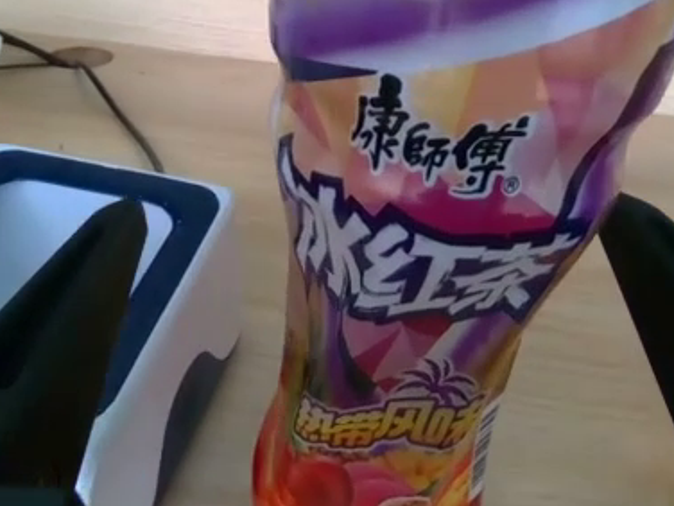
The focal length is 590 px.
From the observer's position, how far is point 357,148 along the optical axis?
8.1cm

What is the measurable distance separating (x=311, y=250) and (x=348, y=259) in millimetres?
10

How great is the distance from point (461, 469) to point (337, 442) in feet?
0.101

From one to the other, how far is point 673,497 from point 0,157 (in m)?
0.259

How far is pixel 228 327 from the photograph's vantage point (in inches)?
8.56

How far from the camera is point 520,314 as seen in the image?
0.341 ft

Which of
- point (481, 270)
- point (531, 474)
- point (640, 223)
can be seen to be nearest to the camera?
point (481, 270)

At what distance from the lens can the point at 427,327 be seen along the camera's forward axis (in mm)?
101

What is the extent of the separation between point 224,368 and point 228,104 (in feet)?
0.798

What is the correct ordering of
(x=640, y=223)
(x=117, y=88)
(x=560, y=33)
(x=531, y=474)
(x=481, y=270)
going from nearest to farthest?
1. (x=560, y=33)
2. (x=481, y=270)
3. (x=640, y=223)
4. (x=531, y=474)
5. (x=117, y=88)

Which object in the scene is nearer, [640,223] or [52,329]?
[52,329]

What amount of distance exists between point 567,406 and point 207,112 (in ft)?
0.969

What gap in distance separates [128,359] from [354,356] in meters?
0.071

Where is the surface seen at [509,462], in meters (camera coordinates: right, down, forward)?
(0.060, 0.074, 0.212)

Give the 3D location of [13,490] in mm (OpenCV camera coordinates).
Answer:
(-35, 25, 63)

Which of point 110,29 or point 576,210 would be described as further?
point 110,29

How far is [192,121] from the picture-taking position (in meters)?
0.395

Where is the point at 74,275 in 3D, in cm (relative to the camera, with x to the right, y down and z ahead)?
(-4.4, 0.4, 9.8)

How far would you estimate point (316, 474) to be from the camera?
5.48 inches

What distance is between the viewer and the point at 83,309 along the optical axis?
3.67 inches

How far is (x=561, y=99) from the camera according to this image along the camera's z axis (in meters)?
0.072

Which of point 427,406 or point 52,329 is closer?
point 52,329

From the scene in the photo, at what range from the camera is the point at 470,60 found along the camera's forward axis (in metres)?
0.070
